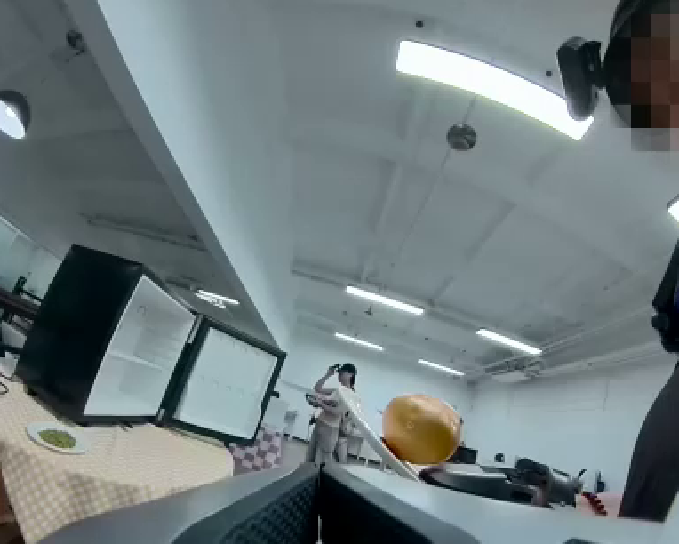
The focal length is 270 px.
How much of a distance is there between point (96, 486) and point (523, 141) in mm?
3544

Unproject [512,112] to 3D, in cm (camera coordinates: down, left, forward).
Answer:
(-151.8, -158.3, 219.0)

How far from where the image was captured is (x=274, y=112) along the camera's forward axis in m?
2.725

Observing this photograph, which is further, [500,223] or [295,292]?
[295,292]

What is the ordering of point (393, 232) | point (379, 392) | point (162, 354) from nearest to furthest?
point (162, 354) → point (393, 232) → point (379, 392)

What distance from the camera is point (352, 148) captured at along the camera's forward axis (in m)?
3.082

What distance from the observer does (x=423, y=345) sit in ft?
20.525

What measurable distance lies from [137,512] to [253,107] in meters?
2.901

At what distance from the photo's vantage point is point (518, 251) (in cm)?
353.1

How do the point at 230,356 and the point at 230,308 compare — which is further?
the point at 230,308

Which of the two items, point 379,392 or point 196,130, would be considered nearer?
point 196,130

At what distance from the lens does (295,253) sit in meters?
5.161

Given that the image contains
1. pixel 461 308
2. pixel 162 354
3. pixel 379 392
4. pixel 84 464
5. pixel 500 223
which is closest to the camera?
pixel 84 464

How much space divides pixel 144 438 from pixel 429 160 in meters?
3.337

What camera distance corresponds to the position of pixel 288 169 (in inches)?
140.10

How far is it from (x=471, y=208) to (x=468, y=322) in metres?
2.640

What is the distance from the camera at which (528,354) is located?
15.657ft

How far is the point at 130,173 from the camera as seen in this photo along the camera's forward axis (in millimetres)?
3224

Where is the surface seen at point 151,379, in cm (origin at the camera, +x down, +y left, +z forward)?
(40.1, 74.5, 85.4)

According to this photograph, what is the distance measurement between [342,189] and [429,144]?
127.3cm

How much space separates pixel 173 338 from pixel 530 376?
21.363 ft

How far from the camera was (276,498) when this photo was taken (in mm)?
64

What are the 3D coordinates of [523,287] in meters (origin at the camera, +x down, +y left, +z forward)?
(0.140, -3.018, 4.029)
